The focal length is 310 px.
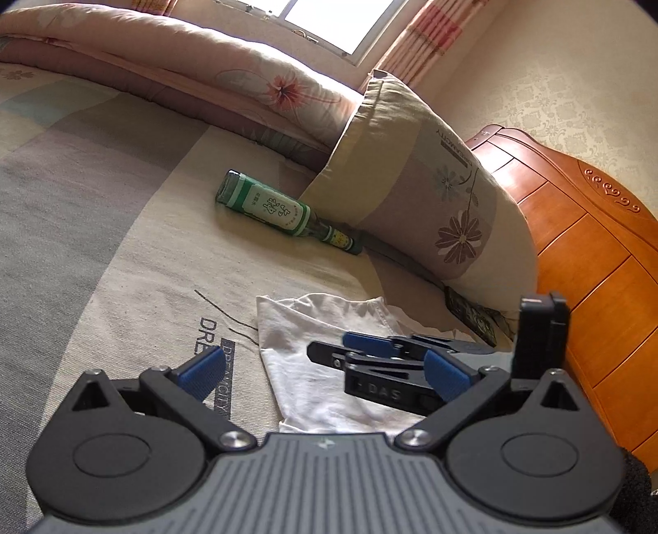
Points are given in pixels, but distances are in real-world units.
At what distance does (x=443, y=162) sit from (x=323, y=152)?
0.284 metres

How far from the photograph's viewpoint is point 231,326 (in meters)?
0.268

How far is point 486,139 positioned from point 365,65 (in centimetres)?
117.3

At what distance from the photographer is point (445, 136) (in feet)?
1.738

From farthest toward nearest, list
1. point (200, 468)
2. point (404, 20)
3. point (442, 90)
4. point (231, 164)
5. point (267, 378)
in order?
1. point (442, 90)
2. point (404, 20)
3. point (231, 164)
4. point (267, 378)
5. point (200, 468)

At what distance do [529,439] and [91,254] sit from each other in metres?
0.315

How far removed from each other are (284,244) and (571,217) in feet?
3.700

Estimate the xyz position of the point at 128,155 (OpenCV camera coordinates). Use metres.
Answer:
(-0.284, -0.176, 0.349)

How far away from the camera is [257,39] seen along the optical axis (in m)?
1.701

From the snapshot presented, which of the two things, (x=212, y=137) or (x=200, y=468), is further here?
(x=212, y=137)

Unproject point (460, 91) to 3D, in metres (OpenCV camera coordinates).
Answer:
(1.036, -1.421, 1.864)

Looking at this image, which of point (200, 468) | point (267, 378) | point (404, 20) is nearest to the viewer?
point (200, 468)

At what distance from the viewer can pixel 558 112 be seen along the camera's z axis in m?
1.101

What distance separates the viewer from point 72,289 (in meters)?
0.186

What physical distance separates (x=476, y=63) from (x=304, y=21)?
1.380 m

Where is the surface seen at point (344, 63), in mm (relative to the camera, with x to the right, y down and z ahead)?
(146, -1640, 1931)

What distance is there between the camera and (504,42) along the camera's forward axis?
59.39 inches

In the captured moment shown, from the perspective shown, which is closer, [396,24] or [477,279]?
[477,279]

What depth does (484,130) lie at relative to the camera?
1.482m

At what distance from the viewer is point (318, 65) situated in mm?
1920

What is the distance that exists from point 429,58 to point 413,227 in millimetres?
2153

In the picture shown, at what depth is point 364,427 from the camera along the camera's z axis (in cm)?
25.8

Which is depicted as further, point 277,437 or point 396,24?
point 396,24
